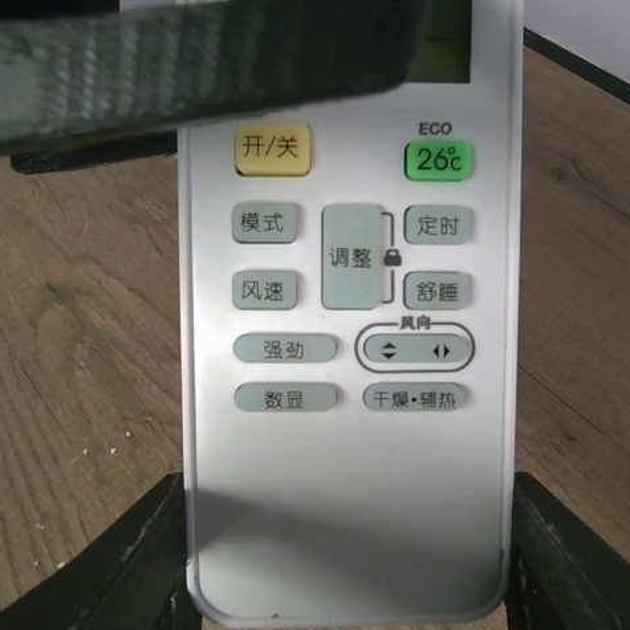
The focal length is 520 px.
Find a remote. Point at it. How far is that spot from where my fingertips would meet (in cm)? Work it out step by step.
Where the fingertips would meet: at (374, 505), depth ~ 9.5 cm
Remote: at (349, 228), depth ~ 7.9 cm
Forward = object depth - fingertip depth = 7.9 - 9.5 = -1.6 cm
Right of the fingertips ~ -0.4 cm
Down from the fingertips ~ -4.8 cm
Distance = sqrt(forward**2 + right**2 + down**2) = sqrt((-1.6)**2 + (-0.4)**2 + (-4.8)**2) = 5.1 cm
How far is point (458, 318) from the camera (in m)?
0.08
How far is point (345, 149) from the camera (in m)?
0.08
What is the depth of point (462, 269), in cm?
8.1
